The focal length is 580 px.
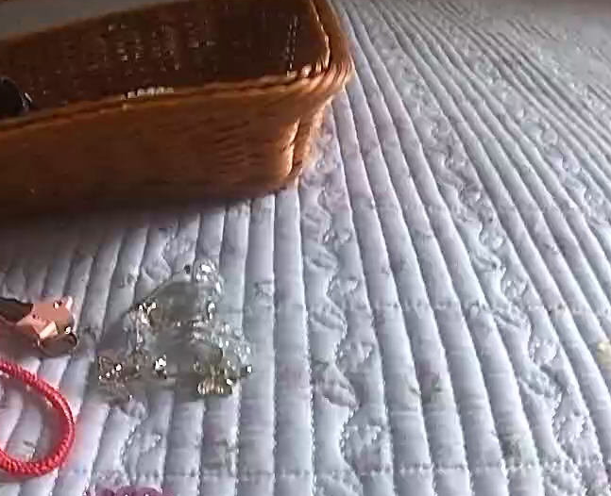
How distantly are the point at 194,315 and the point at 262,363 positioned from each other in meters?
0.035

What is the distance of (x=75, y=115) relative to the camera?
21.1cm

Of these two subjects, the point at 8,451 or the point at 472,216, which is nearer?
the point at 8,451

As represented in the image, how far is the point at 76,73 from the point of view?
36.4cm

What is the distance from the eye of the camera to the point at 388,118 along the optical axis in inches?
13.34

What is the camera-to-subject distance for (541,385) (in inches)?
6.89

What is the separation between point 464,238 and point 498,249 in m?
0.015

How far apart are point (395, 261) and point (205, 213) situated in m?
0.088

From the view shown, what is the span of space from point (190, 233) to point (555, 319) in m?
0.153

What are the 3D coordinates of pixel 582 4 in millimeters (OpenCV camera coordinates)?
(397, -367, 716)

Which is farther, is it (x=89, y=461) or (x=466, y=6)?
(x=466, y=6)

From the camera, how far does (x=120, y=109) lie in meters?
0.208

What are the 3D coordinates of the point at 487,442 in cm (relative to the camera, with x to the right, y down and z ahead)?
(5.5, 5.4, 15.8)

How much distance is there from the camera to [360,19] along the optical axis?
54.5cm

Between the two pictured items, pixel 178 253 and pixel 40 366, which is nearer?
pixel 40 366

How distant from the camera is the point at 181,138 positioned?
0.742 ft

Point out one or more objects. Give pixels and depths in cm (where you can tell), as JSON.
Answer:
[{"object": "pale lilac quilt", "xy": [551, 305], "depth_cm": 20.6}, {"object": "bright red braided cord", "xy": [17, 404]}]

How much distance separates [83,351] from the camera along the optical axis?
0.196 metres
